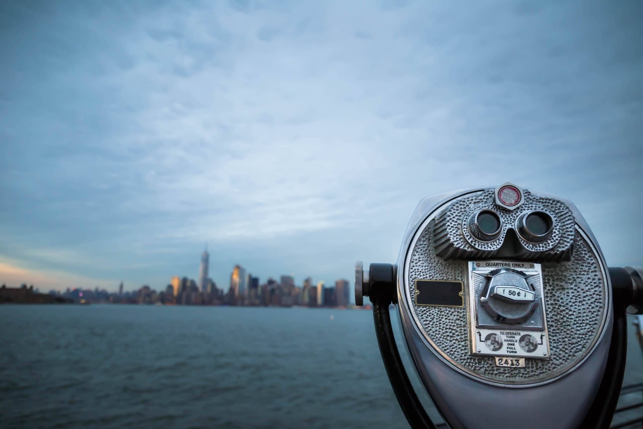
How far off is the textured metal housing near (561, 307) from the blank black nameplate near (439, 293), in metres?
0.156 meters
How far off is pixel (519, 348) from the metal turning knob near (361, 283), in metres?
0.220 meters
How far off is the right eyepiece lens near (535, 226) from pixel (506, 347), in metres?
0.160 meters
How far off is pixel (567, 329) from pixel (620, 348), in metres?
0.099 meters
How far does the camera sit from the metal turning knob near (361, 283), in metres?
0.701 meters
How much distance separates the camera from the textured metal housing near (561, 307), in metres?
0.636 meters
So is the right eyepiece lens near (535, 226) further from the camera than 0.3 meters, would you say? Return a boolean.
True
